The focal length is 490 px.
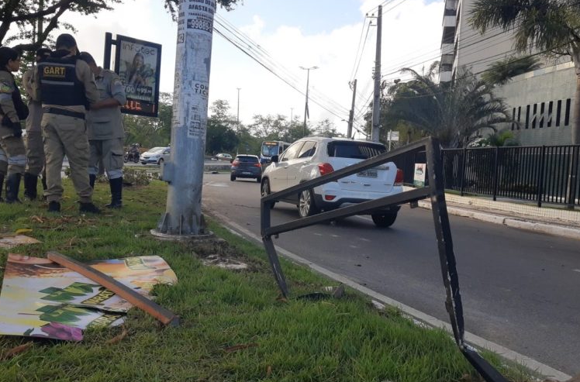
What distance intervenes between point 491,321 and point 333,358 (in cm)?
212

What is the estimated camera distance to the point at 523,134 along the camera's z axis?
24.2 m

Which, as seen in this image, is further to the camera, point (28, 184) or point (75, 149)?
point (28, 184)

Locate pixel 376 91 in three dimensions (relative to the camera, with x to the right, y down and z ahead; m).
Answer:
(4.26, -4.90, 24.03)

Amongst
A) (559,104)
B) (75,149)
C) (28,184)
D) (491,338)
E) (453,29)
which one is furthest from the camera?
(453,29)

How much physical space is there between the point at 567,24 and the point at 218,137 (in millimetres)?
55319

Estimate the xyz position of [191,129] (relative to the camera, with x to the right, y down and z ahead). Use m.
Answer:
(-1.09, -0.69, 5.45)

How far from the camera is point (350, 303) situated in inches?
134

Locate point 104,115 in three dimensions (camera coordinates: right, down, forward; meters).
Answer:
(-2.61, -1.06, 6.87)

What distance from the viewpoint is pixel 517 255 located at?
7.22 metres

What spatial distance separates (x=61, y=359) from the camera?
2.38m

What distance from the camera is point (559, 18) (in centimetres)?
1460

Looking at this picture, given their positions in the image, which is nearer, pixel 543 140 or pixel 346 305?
pixel 346 305

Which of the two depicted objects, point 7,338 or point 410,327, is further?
point 410,327

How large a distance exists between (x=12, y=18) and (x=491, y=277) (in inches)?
500

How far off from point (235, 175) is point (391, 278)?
1952cm

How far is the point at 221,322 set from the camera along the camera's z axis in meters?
2.93

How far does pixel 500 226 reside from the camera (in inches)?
438

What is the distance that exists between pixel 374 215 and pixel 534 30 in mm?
9688

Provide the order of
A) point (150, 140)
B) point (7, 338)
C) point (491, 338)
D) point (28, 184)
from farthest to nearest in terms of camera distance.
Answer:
point (150, 140)
point (28, 184)
point (491, 338)
point (7, 338)

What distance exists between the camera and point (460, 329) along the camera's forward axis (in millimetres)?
2217

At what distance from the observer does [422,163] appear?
14629 mm

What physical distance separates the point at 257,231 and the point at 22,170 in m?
3.51
